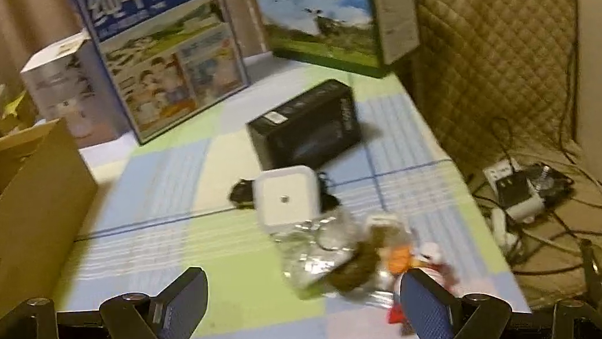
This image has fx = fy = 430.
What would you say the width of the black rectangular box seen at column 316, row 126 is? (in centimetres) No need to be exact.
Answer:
9 centimetres or so.
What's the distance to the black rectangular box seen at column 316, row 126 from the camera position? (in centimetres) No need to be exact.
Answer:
Approximately 50 centimetres.
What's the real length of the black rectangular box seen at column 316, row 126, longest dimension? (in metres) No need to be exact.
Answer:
That's around 0.13 metres.
